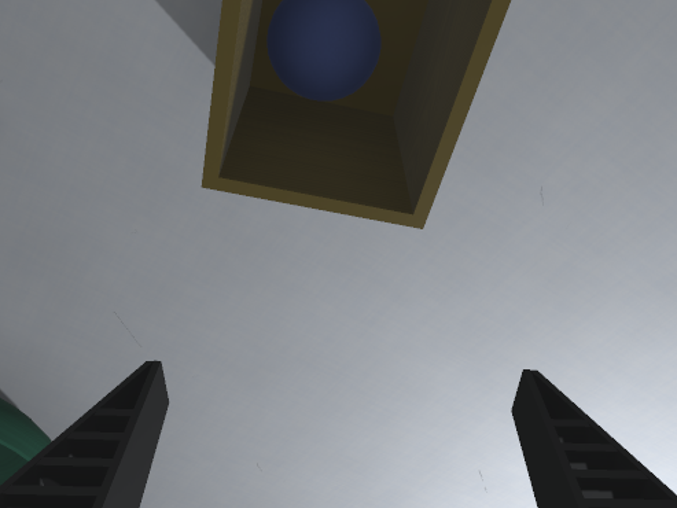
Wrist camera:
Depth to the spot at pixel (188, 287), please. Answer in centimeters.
31.5 centimeters
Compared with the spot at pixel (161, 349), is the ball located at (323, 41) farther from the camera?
No
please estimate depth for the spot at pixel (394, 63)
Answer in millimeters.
235 millimeters
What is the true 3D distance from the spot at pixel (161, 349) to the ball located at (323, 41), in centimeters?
22.8 centimeters
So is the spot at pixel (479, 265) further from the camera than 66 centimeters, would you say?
No
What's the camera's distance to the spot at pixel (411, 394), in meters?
0.372 meters
